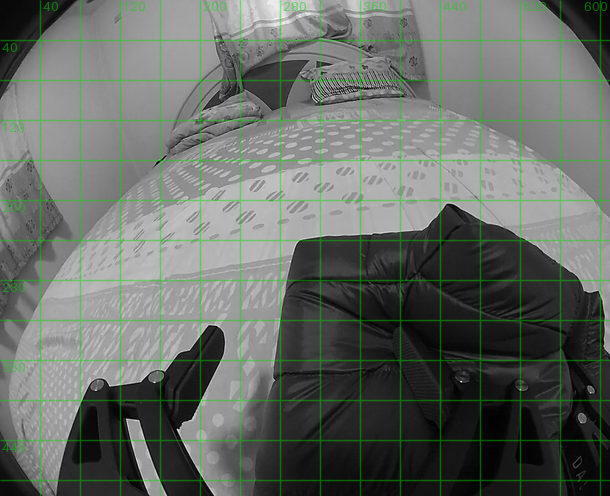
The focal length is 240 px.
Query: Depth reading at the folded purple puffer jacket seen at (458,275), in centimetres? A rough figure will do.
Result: 7cm
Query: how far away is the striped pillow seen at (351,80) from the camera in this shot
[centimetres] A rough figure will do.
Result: 106cm
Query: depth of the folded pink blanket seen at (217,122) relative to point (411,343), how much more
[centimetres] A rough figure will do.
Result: 96cm
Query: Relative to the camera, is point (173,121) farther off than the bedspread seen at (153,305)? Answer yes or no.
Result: Yes
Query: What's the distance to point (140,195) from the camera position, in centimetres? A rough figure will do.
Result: 63cm
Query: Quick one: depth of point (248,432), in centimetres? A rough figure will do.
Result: 12cm
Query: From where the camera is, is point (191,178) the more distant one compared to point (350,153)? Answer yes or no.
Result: Yes
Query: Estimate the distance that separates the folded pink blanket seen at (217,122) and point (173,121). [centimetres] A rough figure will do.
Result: 77cm
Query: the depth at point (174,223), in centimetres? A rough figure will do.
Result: 36cm
